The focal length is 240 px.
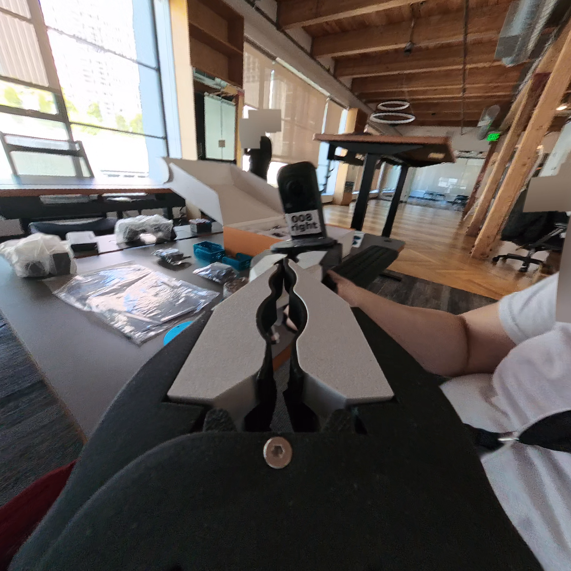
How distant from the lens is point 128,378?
289mm

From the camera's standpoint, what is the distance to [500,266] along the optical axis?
3443 millimetres

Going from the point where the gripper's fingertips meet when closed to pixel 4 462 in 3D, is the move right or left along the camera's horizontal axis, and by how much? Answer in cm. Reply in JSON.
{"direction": "left", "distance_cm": 92.5}

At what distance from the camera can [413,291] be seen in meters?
2.382

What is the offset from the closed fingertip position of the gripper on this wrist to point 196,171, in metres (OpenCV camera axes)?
(-0.325, -0.403, 0.725)

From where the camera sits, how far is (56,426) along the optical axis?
90.9 cm

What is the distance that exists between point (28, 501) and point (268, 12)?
19.826 ft

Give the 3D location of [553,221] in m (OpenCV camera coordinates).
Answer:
(3.048, -0.728, 2.721)

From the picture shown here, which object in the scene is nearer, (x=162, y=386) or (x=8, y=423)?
(x=162, y=386)

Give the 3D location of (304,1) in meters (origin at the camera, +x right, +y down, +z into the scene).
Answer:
(0.303, -4.557, 3.846)

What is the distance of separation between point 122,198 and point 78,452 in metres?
1.356

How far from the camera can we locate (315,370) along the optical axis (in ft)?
0.234

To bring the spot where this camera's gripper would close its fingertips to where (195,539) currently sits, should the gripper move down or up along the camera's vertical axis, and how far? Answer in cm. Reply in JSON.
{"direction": "down", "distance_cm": 5.6}

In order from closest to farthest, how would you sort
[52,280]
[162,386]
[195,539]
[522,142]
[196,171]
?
[195,539], [162,386], [52,280], [196,171], [522,142]

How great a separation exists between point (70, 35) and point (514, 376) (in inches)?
170.83

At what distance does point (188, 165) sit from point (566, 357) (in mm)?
1004

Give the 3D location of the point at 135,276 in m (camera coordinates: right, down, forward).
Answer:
(-0.335, -0.020, 0.535)

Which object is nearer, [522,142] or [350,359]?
[350,359]

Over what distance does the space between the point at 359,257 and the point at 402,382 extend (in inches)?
28.48

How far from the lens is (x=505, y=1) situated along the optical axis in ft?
11.278

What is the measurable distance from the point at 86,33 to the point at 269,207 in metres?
3.602

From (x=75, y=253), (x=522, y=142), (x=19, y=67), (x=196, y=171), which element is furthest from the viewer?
(x=522, y=142)

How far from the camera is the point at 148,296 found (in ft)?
1.523

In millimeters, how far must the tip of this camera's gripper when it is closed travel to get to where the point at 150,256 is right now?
632

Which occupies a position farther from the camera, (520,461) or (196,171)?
(196,171)

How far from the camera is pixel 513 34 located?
9.681ft

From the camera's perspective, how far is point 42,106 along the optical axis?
2509 millimetres
